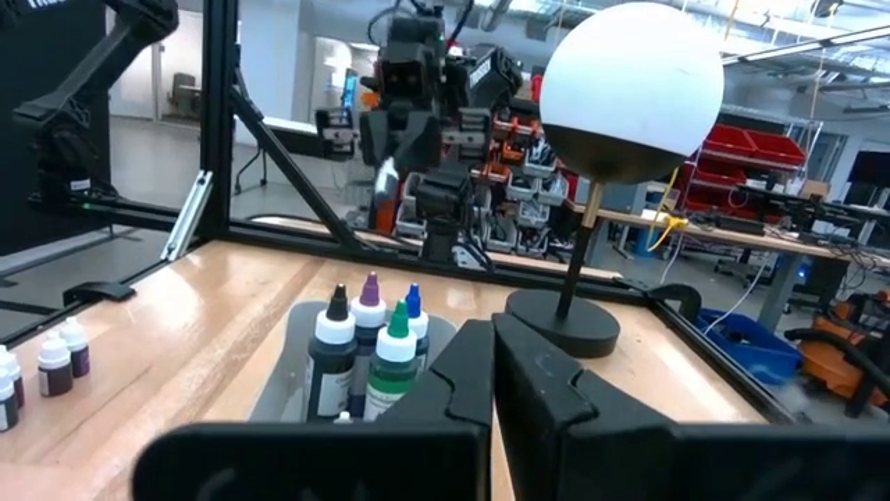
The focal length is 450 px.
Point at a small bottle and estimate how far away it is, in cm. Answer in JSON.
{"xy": [394, 361], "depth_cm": 30.8}
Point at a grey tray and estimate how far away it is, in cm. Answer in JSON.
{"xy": [280, 402], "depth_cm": 33.8}
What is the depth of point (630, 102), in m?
0.46
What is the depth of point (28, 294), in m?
2.05
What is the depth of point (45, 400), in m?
0.33
